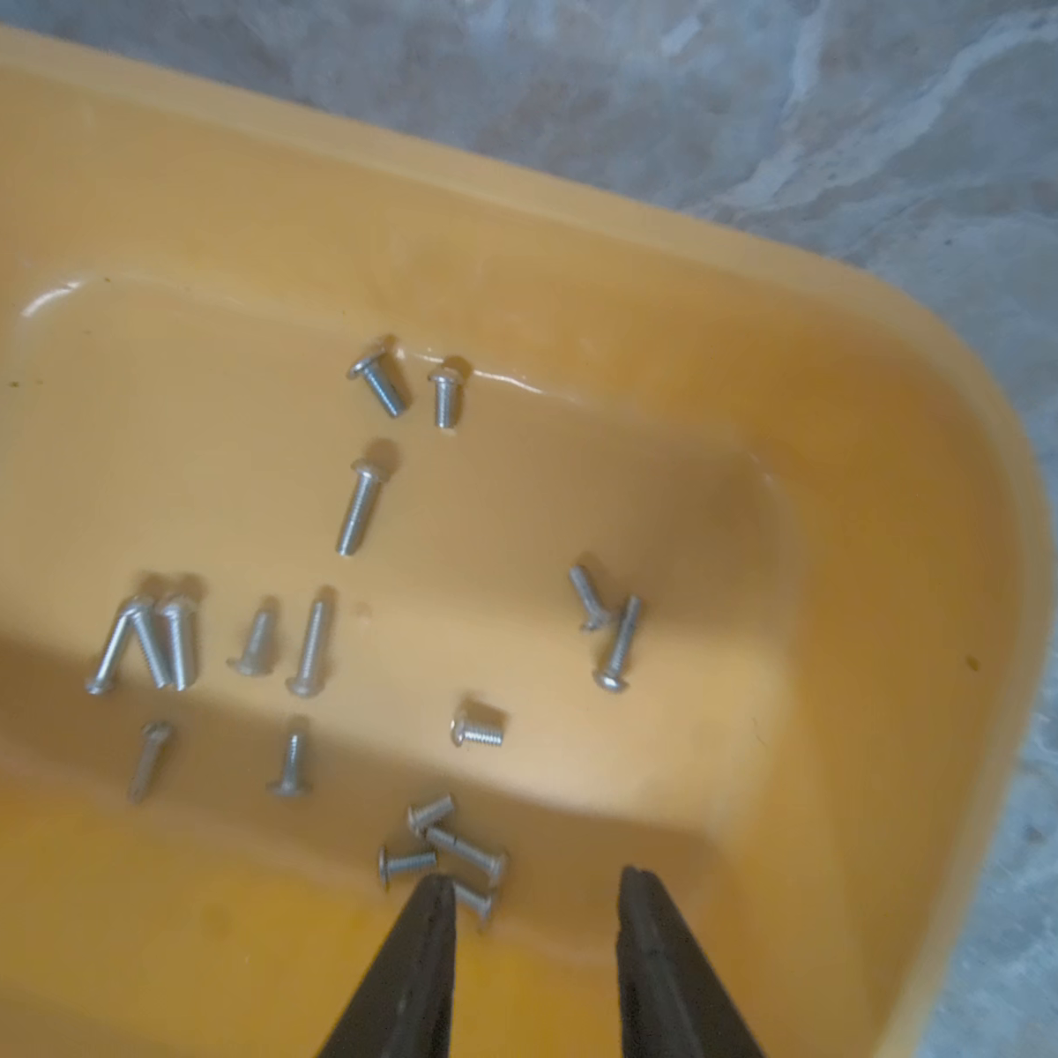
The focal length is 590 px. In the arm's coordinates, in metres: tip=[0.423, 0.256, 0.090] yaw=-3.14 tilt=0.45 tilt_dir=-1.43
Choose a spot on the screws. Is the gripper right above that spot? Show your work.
Screws: at (361, 507)
Going straight down, the gripper lands at: (555, 755)
Error right in the picture ~ -0.052 m
Error up in the picture ~ 0.062 m
Picture right, in the arm's axes = (cos(yaw), sin(yaw)) = (cos(-3.14), sin(-3.14)) = (-1.000, -0.002)
Picture up, in the arm's axes = (-sin(yaw), cos(yaw)) = (0.002, -1.000)
Move = error right * picture right + error up * picture up = -0.052 * (-1.000, -0.002) + 0.062 * (0.002, -1.000) = (0.052, -0.062) m
New position = tip + move = (0.423, 0.256) + (0.052, -0.062) = (0.475, 0.194) m
Distance to move = sqrt(0.052**2 + (-0.062)**2) = 0.081 m
Lined up (within 0.02 m)? 0.081 >= 0.02, so no
